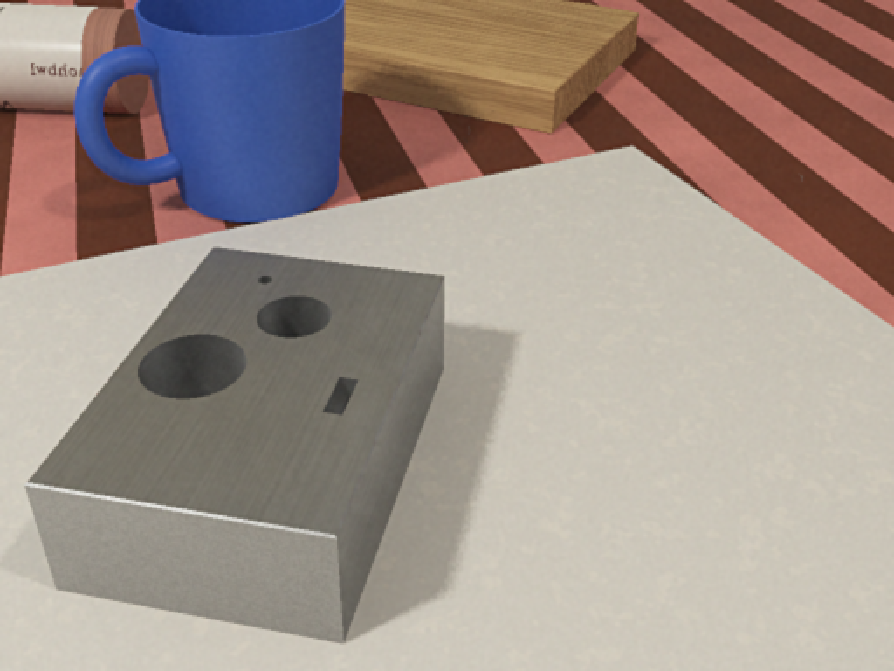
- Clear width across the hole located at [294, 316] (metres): 0.02
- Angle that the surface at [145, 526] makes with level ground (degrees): 90
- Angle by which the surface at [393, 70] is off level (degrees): 89
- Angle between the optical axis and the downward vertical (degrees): 55
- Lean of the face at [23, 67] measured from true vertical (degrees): 10
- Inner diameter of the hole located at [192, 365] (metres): 0.03
